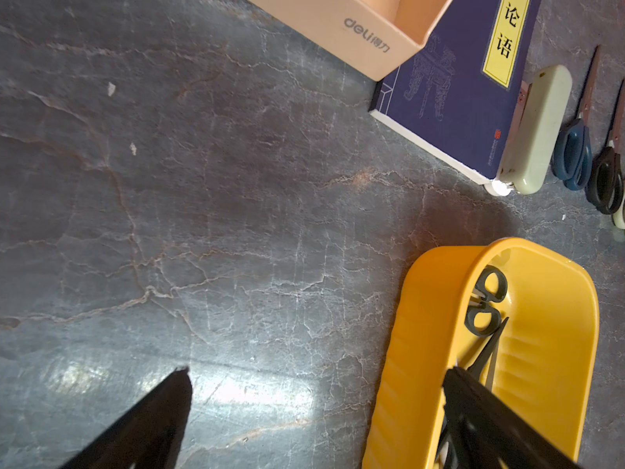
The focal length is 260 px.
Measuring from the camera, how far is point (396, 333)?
0.199m

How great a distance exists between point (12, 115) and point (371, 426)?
0.905 ft

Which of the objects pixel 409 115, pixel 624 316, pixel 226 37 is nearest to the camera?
pixel 226 37

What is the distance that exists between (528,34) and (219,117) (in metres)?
0.291

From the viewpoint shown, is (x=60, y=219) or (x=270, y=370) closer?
(x=60, y=219)

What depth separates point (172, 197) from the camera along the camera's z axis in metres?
0.152

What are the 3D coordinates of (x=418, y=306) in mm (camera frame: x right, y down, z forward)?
(74, 47, 182)

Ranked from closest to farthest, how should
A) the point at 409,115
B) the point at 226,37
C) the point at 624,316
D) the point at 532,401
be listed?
the point at 226,37 → the point at 409,115 → the point at 532,401 → the point at 624,316

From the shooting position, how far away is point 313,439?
0.191m

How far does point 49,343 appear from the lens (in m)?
0.134

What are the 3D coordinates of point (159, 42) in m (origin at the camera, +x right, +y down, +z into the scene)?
(-0.084, -0.099, 0.146)

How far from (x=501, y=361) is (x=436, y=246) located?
5.42 inches

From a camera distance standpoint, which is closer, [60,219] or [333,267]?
[60,219]

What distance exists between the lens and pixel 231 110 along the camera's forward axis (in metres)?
0.161

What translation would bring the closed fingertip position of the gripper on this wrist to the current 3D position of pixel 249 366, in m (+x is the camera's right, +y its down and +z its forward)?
(-0.042, 0.030, 0.076)

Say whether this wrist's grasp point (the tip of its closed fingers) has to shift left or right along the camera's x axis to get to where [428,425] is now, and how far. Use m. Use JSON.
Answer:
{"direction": "right", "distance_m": 0.064}

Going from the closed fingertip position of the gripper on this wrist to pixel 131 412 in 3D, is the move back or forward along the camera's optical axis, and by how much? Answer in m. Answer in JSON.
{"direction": "back", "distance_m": 0.021}

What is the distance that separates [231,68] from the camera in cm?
16.0

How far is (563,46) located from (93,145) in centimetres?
44.6

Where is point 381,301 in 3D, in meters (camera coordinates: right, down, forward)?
(0.055, 0.049, 0.208)

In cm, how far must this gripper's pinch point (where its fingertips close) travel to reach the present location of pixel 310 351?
9.6

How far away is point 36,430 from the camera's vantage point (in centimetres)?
13.4

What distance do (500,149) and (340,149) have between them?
15.4 cm

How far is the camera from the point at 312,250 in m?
0.185

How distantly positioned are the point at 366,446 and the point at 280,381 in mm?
95

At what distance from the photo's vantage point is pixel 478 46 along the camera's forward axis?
22.0 centimetres

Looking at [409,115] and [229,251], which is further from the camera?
[409,115]
